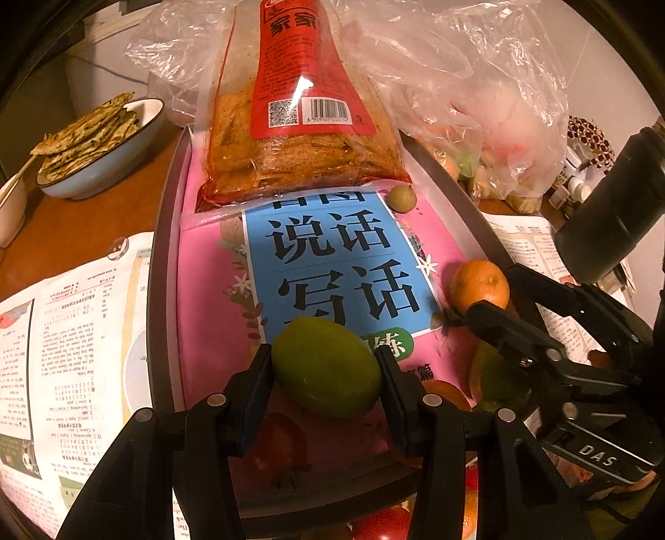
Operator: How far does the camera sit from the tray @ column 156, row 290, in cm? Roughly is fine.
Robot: Approximately 11 centimetres
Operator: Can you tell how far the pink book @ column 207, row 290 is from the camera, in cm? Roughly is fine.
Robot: Approximately 14 centimetres
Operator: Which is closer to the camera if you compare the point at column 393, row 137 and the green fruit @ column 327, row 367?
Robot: The green fruit @ column 327, row 367
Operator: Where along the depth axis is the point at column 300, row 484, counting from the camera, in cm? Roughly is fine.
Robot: Approximately 9 centimetres
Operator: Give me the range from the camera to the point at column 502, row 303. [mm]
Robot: Approximately 132 millimetres
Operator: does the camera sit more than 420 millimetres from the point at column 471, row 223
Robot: No
